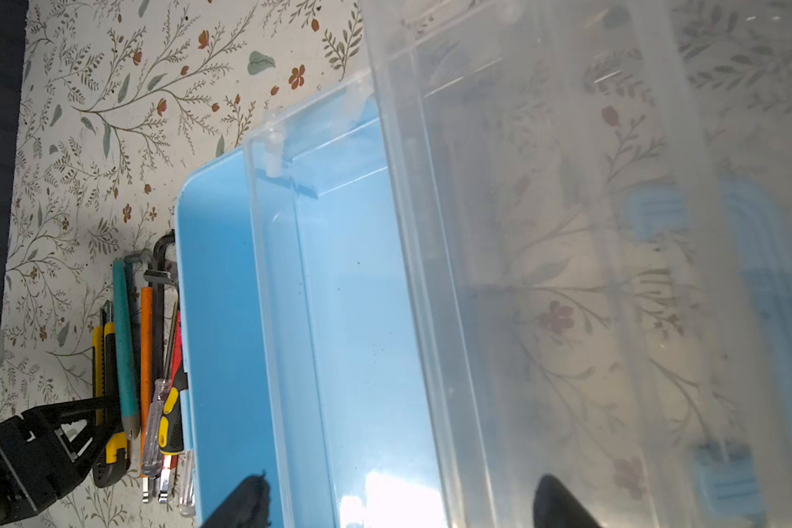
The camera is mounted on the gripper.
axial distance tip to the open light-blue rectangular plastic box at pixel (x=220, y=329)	5.4 in
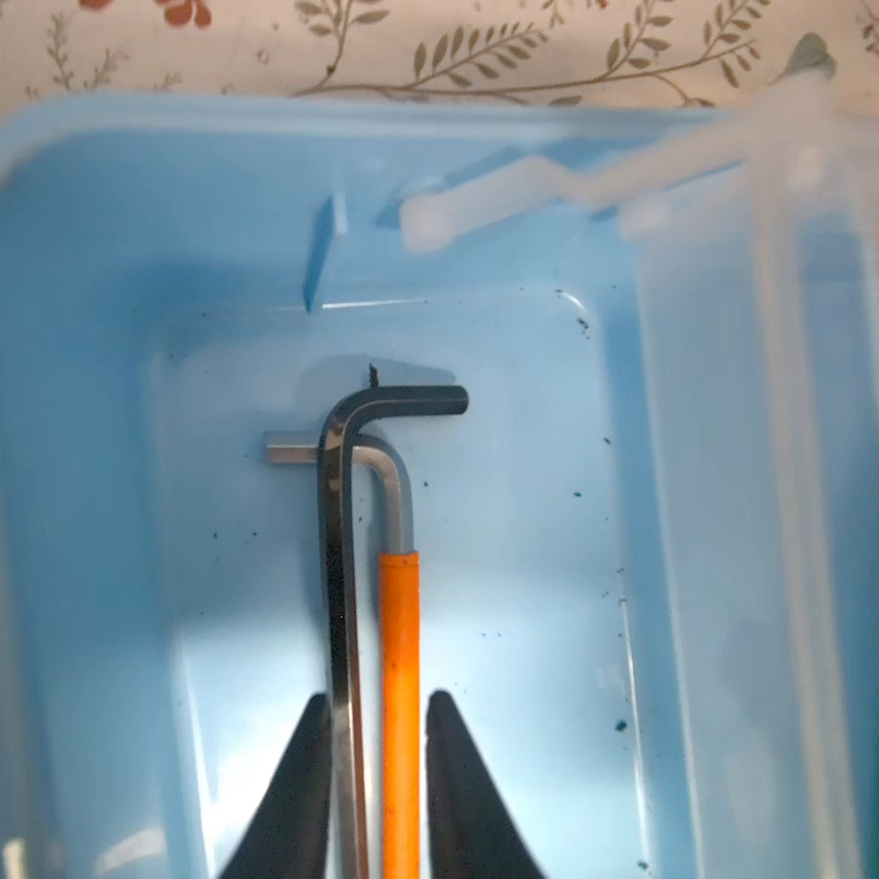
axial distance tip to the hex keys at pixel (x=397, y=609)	1.6 in
